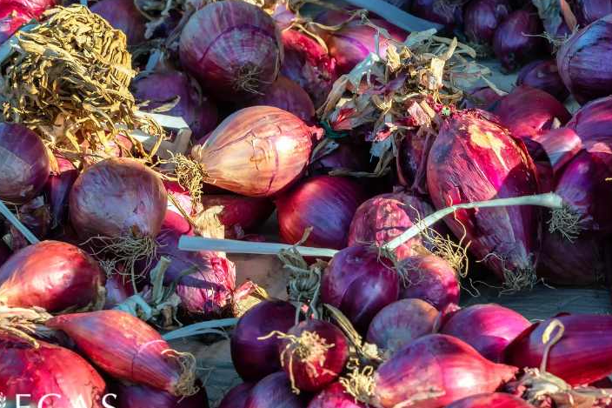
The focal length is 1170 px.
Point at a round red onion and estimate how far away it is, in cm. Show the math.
Location: (359, 284)
Endpoints: (358, 245), (361, 331)
Size in the image = √((361 − 358)² + (331 − 245)²) = 86 px
True size ≈ 4.9 cm
Depth = focal length × true size ÷ size in the image = 1170 × 4.9 ÷ 86 = 66.7 cm
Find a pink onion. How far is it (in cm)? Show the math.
Location: (486, 178)
Endpoints: (455, 114), (523, 284)
Size in the image = √((523 − 455)² + (284 − 114)²) = 183 px
True size ≈ 12.0 cm
Depth = focal length × true size ÷ size in the image = 1170 × 12.0 ÷ 183 = 76.7 cm
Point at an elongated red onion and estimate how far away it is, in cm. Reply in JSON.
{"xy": [591, 346], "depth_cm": 59.5}
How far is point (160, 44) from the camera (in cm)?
98.1
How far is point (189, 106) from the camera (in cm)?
93.7
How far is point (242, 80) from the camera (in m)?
0.931
